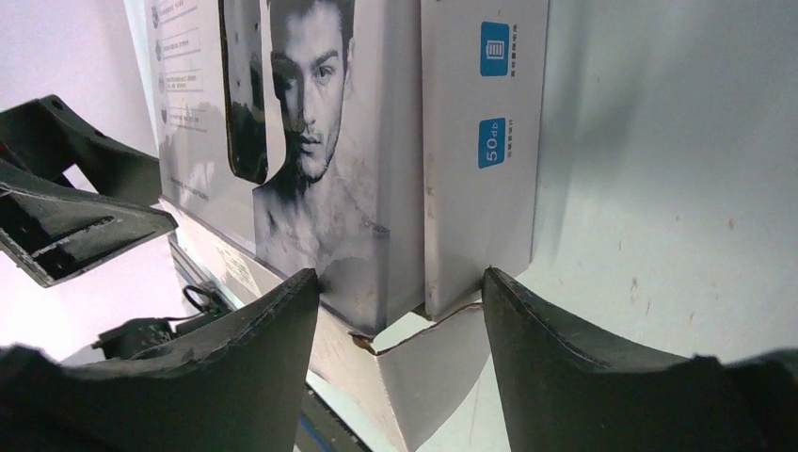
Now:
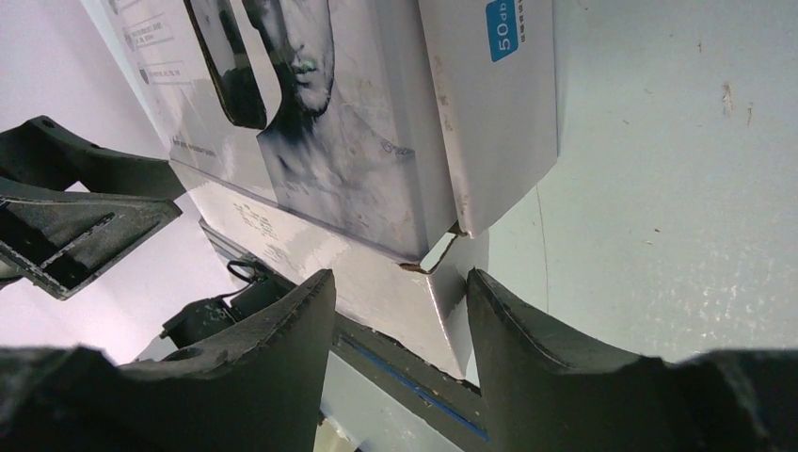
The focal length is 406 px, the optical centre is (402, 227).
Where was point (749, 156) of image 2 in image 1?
[643, 331]
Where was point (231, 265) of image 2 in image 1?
[187, 288]
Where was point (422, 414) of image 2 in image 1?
out of view
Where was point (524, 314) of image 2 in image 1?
on the gripper
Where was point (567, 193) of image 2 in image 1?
hidden
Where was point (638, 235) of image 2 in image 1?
hidden
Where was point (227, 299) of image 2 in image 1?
[173, 324]
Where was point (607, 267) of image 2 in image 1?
hidden
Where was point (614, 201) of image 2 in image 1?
hidden
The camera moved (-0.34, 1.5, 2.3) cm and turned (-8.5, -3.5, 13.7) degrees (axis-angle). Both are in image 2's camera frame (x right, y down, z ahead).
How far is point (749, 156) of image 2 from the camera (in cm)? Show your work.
Match in image 1: (643, 331)
Lens distortion: small
With the camera's turn undone = (643, 331) rotated by (8.5, 3.5, -13.7) degrees = (685, 208)
Parallax in x = 685 − 749 = -64 px
Pixels from centre = 685 − 402 = 283 px
Depth = (focal length × move right − pixels from centre × move ahead) ÷ parallax = (406 × (-0.34) − 283 × 2.3) ÷ (-64) = (-138.04 − 650.9) ÷ (-64) = -788.94 ÷ (-64) = 12.3 cm
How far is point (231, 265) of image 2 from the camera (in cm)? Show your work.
Match in image 1: (187, 288)
Lens distortion: small
With the camera's turn undone = (187, 288) rotated by (8.5, 3.5, -13.7) degrees = (234, 271)
Parallax in y = 271 − 265 = 6 px, too small to triangulate
Depth by eye ≈ 61.9 cm
